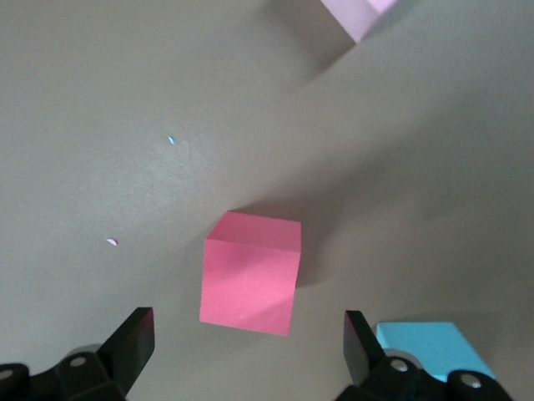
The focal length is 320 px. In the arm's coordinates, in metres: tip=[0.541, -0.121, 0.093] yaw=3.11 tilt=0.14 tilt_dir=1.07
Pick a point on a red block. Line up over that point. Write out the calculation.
Red block: pixel (250, 271)
Going straight down, the gripper lands at: (257, 290)
Offset right in the image ≈ -0.003 m
Offset up in the image ≈ 0.013 m
Image right, in the arm's axes = (cos(yaw), sin(yaw)) = (cos(3.11), sin(3.11)) = (-1.000, 0.032)
Image up, in the arm's axes = (-sin(yaw), cos(yaw)) = (-0.032, -1.000)
Move = offset right × image right + offset up × image up = -0.003 × (-1.000, 0.032) + 0.013 × (-0.032, -1.000) = (0.003, -0.013) m
New position = tip + move = (0.541, -0.121) + (0.003, -0.013) = (0.544, -0.134) m
Distance to move = √(0.003² + (-0.013)²) = 0.013 m
Lined up to begin with (within 0.02 m)? 0.013 < 0.02, so yes
